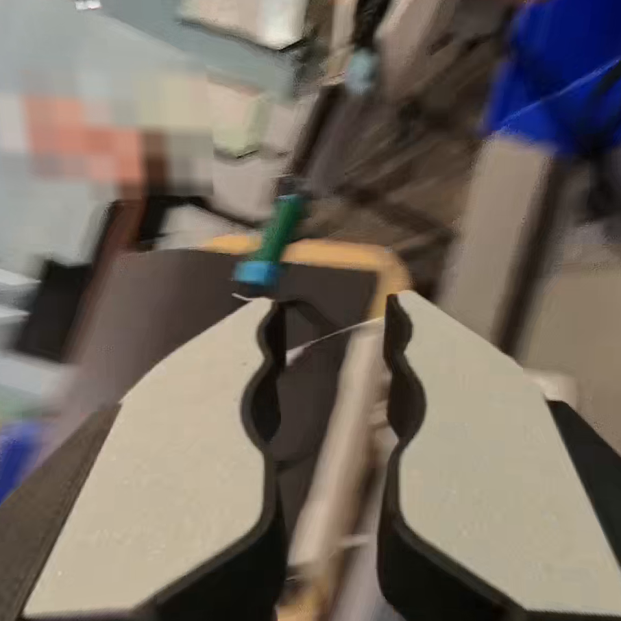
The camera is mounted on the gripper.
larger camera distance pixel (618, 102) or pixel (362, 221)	Pixel (362, 221).
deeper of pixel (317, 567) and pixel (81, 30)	Pixel (81, 30).
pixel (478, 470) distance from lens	7.7 centimeters.
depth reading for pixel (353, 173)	392.5 centimeters.
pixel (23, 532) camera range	7.1 centimeters.
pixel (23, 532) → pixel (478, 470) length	6.2 centimeters.
